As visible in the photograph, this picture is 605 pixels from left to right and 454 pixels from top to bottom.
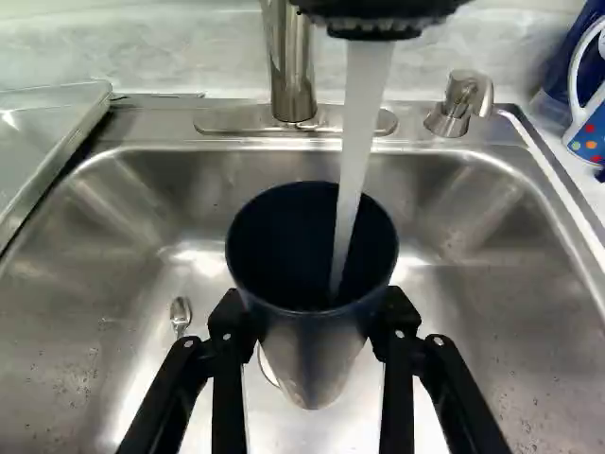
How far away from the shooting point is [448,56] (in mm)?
291

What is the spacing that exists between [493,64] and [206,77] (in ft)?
1.304

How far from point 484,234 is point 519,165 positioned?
0.089 metres

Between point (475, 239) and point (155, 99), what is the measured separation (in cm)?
49.8

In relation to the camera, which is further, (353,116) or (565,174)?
(565,174)

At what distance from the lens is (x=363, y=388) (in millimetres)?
329

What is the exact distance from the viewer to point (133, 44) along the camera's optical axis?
287 mm

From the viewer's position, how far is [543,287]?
0.221 meters

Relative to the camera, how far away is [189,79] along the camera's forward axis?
0.321m

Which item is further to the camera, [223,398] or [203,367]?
[203,367]

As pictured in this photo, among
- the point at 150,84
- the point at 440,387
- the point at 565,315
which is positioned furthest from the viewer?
the point at 150,84

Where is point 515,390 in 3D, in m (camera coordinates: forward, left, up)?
(0.244, -0.228, -0.172)

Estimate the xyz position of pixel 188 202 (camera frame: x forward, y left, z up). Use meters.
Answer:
(0.346, 0.190, 0.051)

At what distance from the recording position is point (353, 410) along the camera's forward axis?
1.037ft

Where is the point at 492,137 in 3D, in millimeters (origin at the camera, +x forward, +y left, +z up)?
(282, -230, 125)

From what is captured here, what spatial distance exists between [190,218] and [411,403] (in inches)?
15.09

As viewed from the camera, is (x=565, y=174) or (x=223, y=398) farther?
(x=565, y=174)

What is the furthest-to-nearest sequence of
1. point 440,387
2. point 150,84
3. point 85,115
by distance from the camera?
point 150,84 → point 85,115 → point 440,387

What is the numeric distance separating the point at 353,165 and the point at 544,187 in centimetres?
28.6

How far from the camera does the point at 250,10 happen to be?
0.866 feet

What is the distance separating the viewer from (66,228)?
0.819 ft

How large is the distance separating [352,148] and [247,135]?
0.238 m

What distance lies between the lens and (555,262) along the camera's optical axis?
0.213 meters
